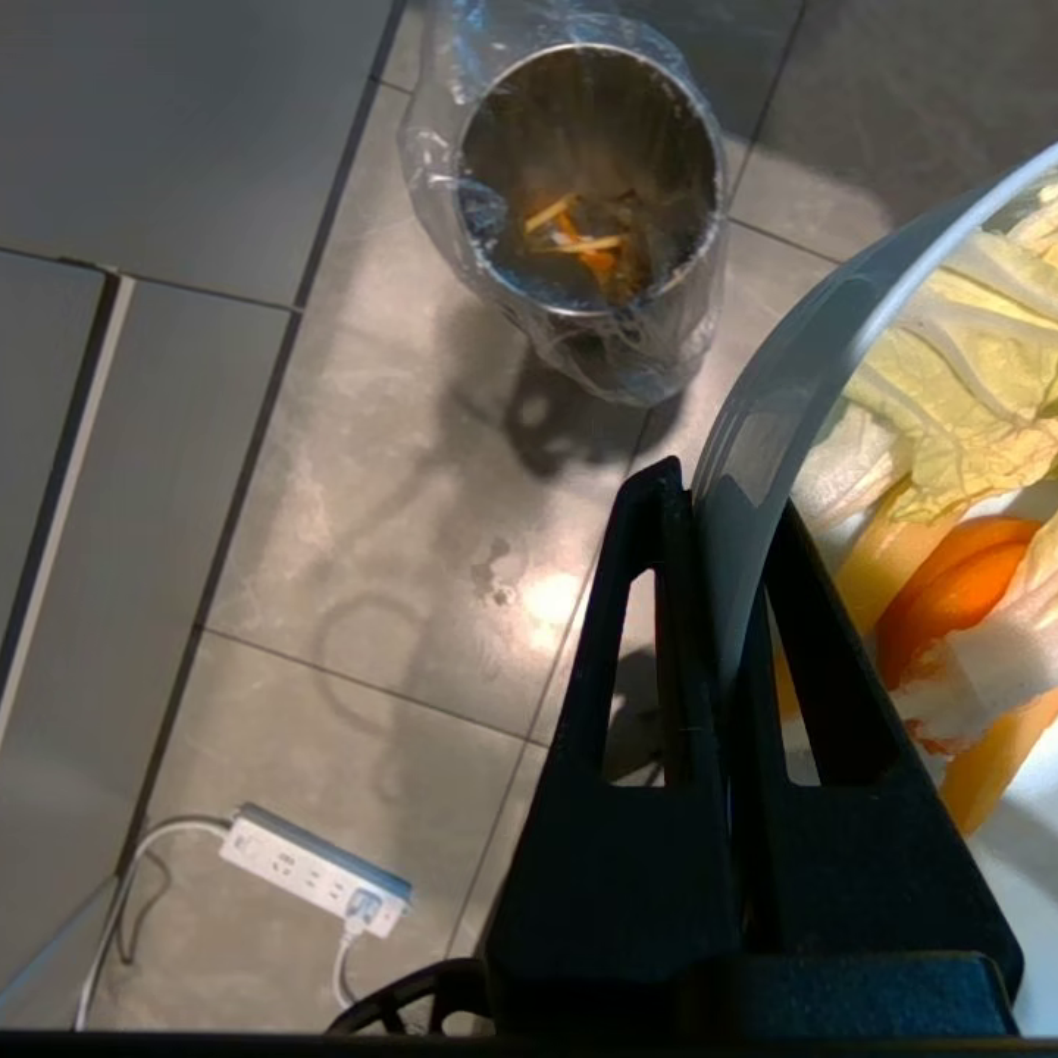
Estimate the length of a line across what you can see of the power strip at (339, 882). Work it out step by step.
Real span: about 21.2 cm
Edge pixels: (231, 828), (403, 914)
Span in pixels = sqrt((403 - 231)^2 + (914 - 828)^2) = 192 px
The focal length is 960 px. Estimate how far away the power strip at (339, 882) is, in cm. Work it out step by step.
Depth = focal length * real span / span in pixels = 960 * 21.2 / 192 = 106.0 cm
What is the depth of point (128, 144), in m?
0.517
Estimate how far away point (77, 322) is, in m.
0.531
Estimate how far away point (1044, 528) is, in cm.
11.8
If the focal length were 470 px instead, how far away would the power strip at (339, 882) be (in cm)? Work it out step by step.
Depth = focal length * real span / span in pixels = 470 * 21.2 / 192 = 51.9 cm
